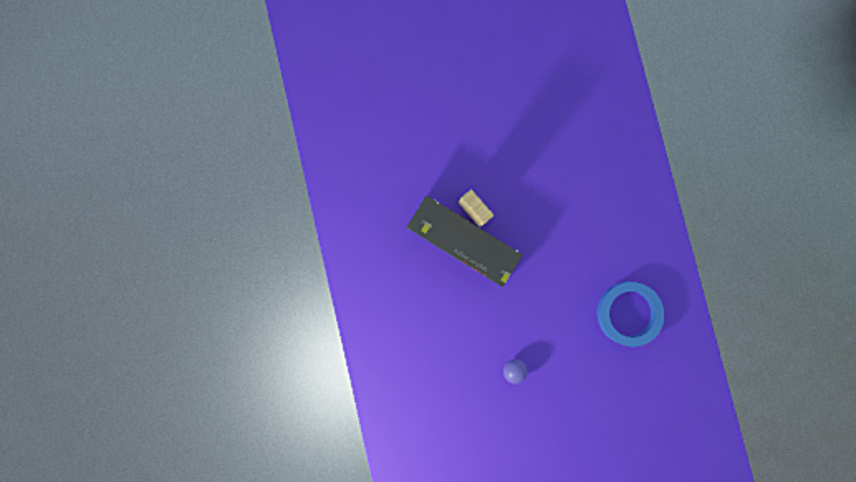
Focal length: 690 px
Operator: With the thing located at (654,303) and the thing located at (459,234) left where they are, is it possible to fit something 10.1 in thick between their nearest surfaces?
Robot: No.
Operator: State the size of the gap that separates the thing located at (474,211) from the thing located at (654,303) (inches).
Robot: 9.1 in.
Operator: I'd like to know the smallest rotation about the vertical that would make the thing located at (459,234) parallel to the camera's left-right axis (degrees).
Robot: 32°.
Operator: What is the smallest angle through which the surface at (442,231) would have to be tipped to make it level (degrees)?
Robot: 0°.
